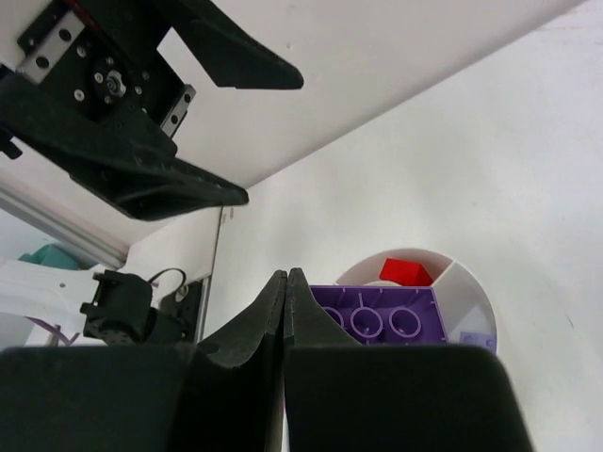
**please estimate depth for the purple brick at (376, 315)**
0.143 meters

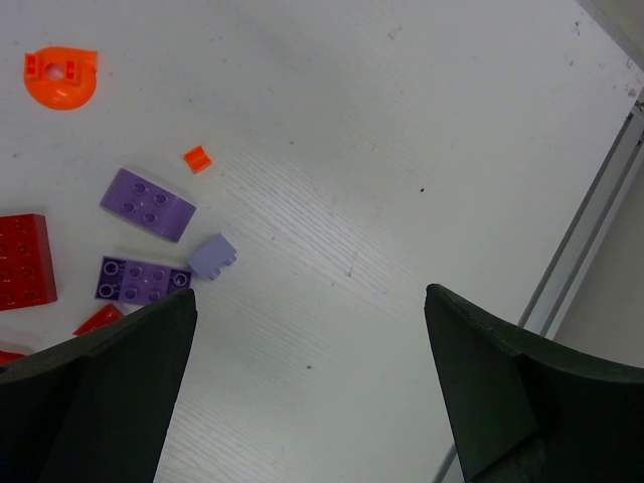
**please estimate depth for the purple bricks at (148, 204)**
0.290 meters

